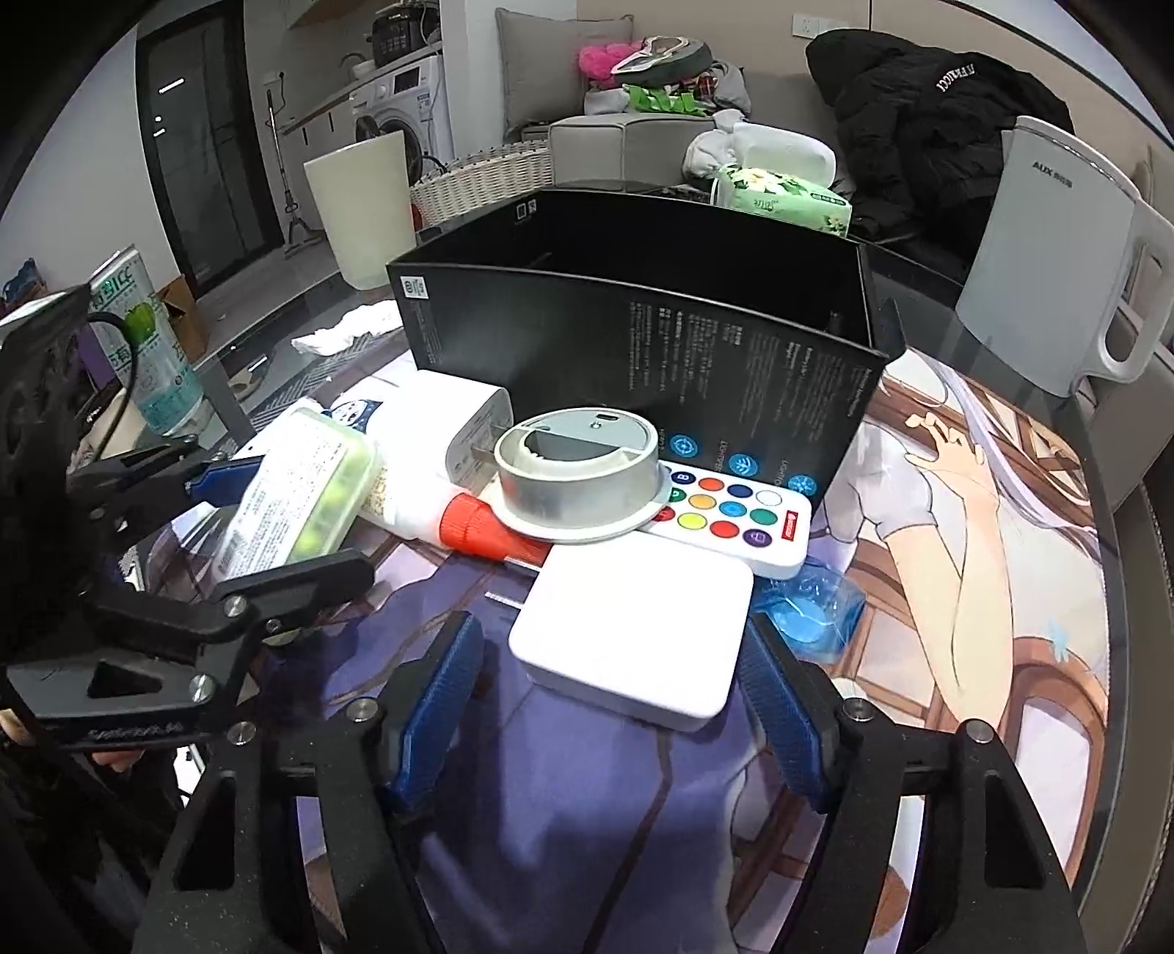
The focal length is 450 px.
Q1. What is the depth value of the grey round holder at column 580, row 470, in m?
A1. roughly 0.12 meters

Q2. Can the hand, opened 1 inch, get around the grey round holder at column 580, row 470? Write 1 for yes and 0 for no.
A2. 0

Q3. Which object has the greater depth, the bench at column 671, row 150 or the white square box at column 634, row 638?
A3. the bench

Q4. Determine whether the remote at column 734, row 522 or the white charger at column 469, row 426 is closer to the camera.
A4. the remote

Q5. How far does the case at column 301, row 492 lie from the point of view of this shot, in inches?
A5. roughly 5 inches

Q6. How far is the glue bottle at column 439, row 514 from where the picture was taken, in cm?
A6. roughly 13 centimeters

